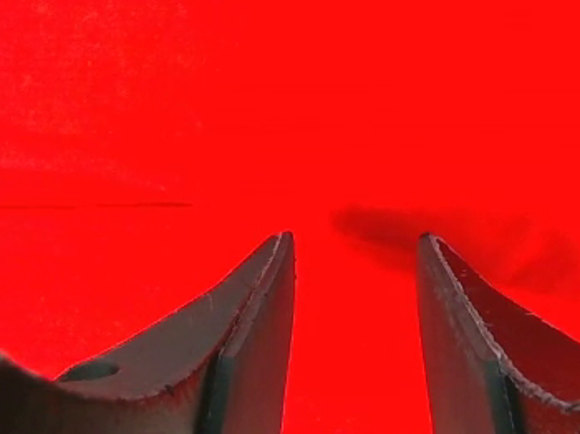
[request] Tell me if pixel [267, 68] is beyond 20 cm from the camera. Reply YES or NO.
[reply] NO
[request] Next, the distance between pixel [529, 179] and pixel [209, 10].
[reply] 9.0 cm
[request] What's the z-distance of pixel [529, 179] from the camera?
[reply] 15.6 cm
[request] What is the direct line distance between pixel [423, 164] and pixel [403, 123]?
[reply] 1.2 cm
